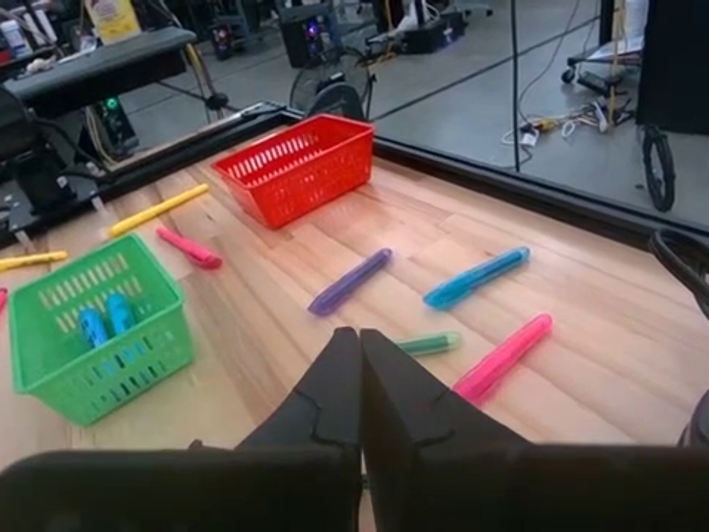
What depth does the camera see the spot at (x=211, y=432) at? Use mm. Reply in plain English. The camera sees the spot at (x=211, y=432) at a depth of 282 millimetres.
Estimate depth: the spot at (x=6, y=71). Use mm. Reply in plain English. Seen from the camera, the spot at (x=6, y=71) lies at a depth of 3082 millimetres.
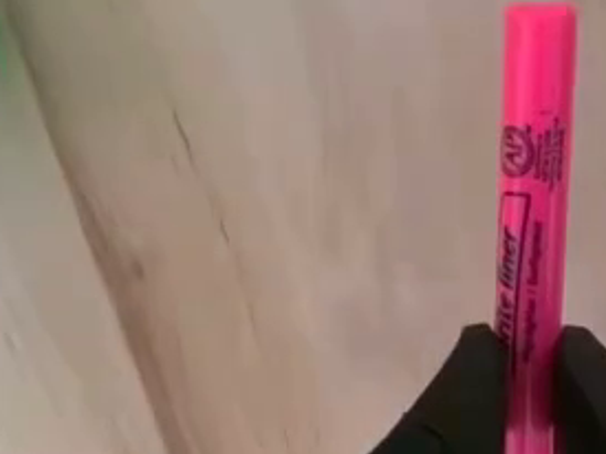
What depth does the camera see the spot at (x=582, y=342) at? Use mm. Reply in plain English. The camera sees the spot at (x=582, y=342) at a depth of 92 millimetres.
Estimate depth: the spot at (x=161, y=254). Use mm. Reply in plain English. Seen from the camera, the spot at (x=161, y=254) lies at a depth of 195 millimetres.
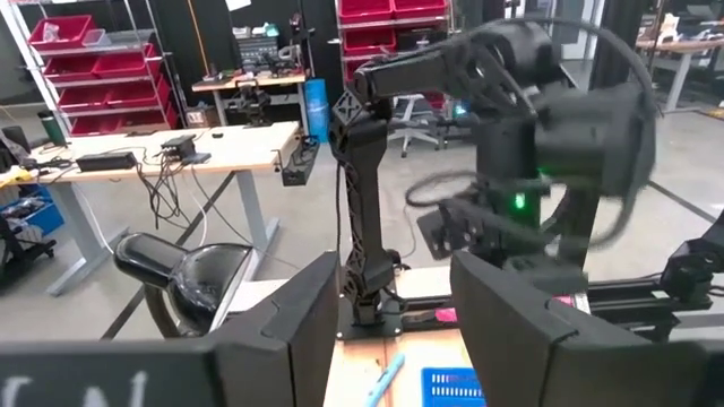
What depth does the camera see the spot at (x=513, y=161) at? Use mm. Reply in plain English. The camera sees the spot at (x=513, y=161) at a depth of 315 millimetres.
Estimate depth: the spot at (x=169, y=314). Use mm. Reply in plain English. Seen from the camera, the spot at (x=169, y=314) lies at a depth of 523 millimetres.
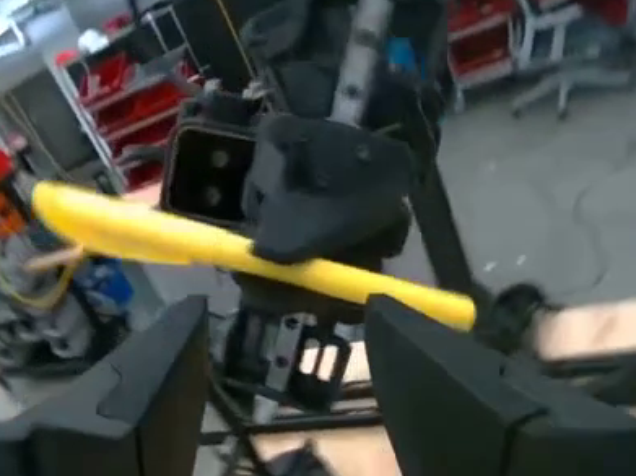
What depth does the camera see the spot at (x=59, y=341) at? Use mm. Reply in plain English. The camera sees the spot at (x=59, y=341) at a depth of 2933 millimetres.
Estimate depth: the spot at (x=496, y=445). Use mm. Reply in plain English. Seen from the camera, the spot at (x=496, y=445) lies at a depth of 66 millimetres.
